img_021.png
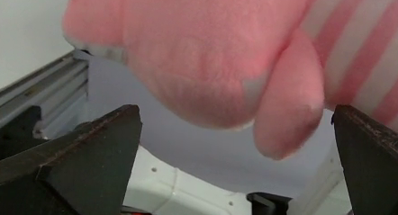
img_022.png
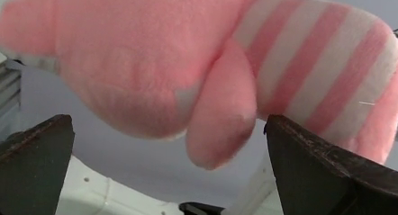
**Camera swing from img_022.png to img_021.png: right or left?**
left

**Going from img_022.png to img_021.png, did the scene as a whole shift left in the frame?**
no

